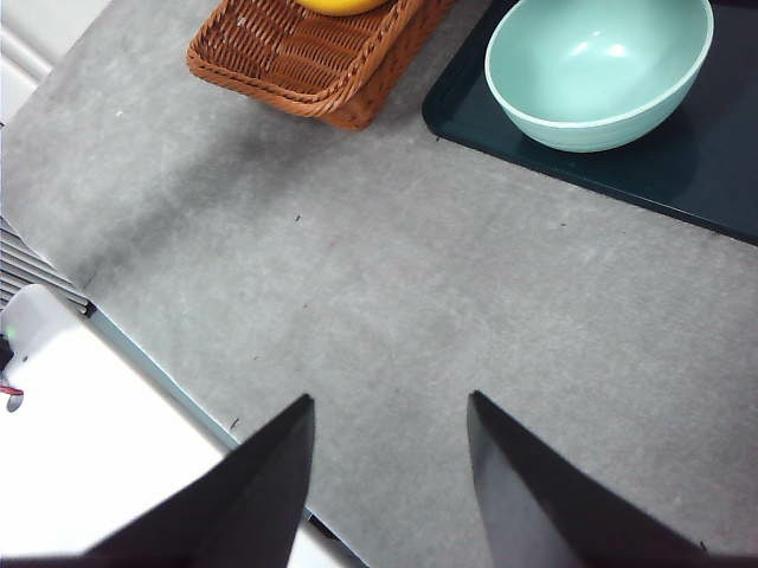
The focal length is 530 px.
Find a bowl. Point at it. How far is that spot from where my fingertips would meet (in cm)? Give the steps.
Where the fingertips would meet: pixel (392, 410), depth: about 12.3 cm
Bowl: pixel (598, 71), depth: about 35.6 cm
Ahead = object depth - fingertip depth = 35.6 - 12.3 = 23.3 cm
Right of the fingertips: about 13.8 cm
Down from the fingertips: about -17.0 cm
Distance = sqrt(ahead^2 + right^2 + down^2) = sqrt(23.3^2 + 13.8^2 + (-17.0)^2) = 32.0 cm
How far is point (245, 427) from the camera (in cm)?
35.6
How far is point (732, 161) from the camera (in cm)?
30.1
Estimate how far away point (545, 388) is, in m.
0.29
